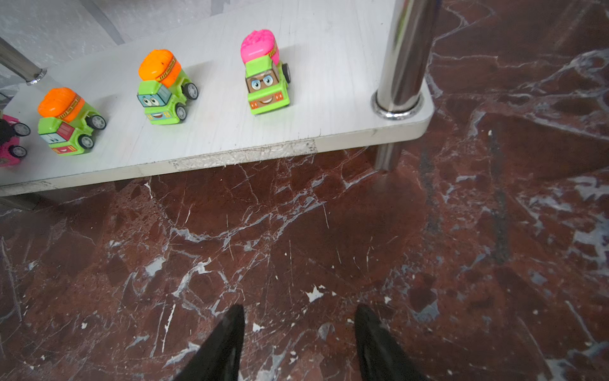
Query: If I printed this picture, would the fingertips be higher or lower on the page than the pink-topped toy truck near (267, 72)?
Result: lower
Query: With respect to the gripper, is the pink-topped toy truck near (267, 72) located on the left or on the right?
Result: left
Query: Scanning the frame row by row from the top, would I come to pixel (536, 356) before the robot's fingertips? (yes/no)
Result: no
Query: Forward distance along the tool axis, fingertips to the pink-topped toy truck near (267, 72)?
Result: 9.6 cm
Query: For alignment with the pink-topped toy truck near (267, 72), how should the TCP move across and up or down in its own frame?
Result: left by 1.7 cm, up by 9.0 cm
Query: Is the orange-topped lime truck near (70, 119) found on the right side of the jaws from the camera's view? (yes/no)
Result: no
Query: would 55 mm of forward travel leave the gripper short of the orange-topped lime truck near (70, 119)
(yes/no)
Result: yes
